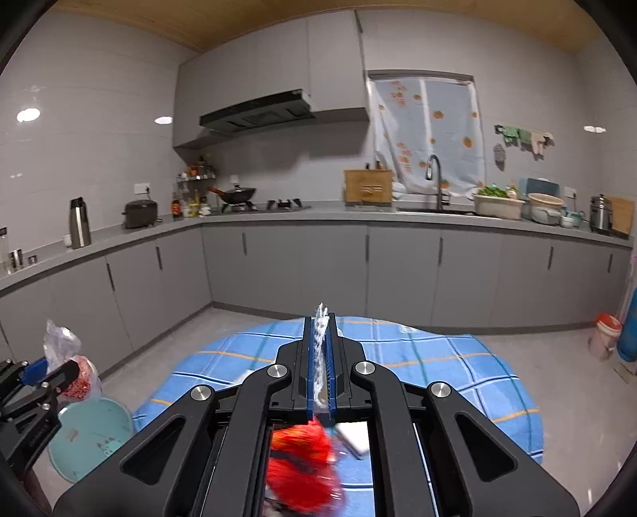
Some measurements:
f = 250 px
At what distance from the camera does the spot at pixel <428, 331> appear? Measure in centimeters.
142.2 cm

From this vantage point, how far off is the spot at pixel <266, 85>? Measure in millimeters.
1502 mm

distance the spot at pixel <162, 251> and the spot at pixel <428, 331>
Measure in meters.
1.815 m

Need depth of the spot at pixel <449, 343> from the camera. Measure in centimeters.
42.9 cm

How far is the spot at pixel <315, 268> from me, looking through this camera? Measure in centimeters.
154.0 cm

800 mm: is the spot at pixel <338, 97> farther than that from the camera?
yes

